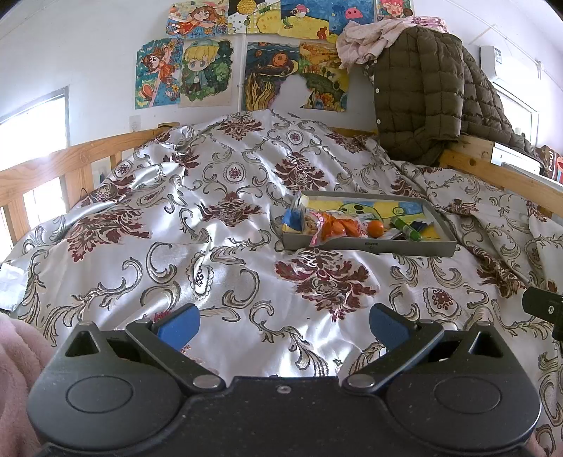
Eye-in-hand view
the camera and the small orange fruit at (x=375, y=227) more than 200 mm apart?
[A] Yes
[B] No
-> [A] Yes
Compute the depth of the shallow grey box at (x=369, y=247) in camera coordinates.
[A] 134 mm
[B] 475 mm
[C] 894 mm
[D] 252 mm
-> [B] 475 mm
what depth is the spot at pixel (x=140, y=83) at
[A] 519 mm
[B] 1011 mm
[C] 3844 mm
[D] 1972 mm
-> [B] 1011 mm
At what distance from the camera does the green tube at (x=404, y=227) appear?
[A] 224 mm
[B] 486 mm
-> [B] 486 mm
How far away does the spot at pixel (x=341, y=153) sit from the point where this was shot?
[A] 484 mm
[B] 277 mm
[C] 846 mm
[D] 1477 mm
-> [C] 846 mm
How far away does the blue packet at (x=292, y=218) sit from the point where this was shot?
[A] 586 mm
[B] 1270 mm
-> [A] 586 mm
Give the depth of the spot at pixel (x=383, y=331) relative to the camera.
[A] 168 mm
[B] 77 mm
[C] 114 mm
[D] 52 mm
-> [C] 114 mm
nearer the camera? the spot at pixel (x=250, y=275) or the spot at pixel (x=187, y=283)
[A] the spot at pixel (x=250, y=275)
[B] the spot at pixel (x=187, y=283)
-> [B] the spot at pixel (x=187, y=283)
